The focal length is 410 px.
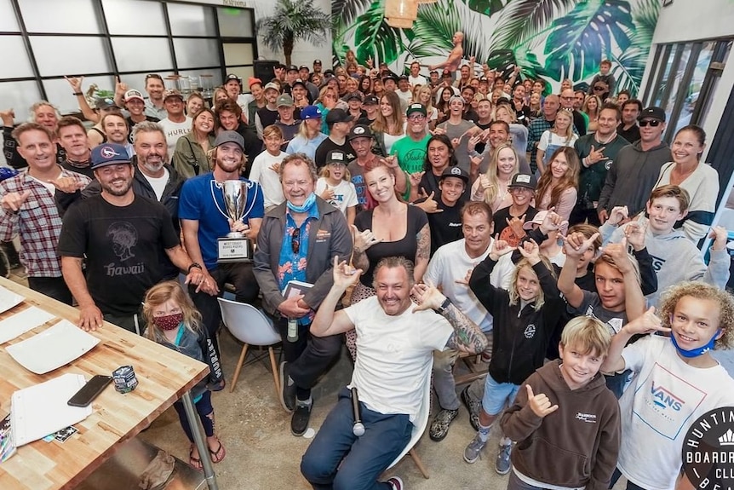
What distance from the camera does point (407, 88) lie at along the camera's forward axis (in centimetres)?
759

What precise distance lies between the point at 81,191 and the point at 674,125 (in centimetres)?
870

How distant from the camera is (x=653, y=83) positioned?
30.4 ft

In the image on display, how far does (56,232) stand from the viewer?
2.52m

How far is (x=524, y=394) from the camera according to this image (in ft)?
5.55

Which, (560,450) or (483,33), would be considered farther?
(483,33)

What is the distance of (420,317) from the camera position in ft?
6.92

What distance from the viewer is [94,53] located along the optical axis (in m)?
7.51

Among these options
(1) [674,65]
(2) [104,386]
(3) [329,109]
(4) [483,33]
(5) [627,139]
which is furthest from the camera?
(4) [483,33]

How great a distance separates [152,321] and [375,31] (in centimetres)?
1229

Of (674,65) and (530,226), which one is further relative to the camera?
(674,65)

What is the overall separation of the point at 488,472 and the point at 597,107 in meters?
5.18

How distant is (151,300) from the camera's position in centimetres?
215

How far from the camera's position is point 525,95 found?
24.7 feet

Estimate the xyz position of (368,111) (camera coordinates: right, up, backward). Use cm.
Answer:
(2, 171, -519)

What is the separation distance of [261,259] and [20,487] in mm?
1504

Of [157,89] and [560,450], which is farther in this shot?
[157,89]

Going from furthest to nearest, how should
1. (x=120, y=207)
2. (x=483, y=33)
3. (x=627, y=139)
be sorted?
(x=483, y=33) → (x=627, y=139) → (x=120, y=207)

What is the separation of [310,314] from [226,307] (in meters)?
0.54

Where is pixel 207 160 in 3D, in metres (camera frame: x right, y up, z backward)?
(-1.47, 0.78, -3.75)

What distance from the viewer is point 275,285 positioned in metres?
2.52

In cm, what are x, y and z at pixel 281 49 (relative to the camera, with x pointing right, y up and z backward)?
(-242, 553, -1146)

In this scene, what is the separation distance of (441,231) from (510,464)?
1.58 metres
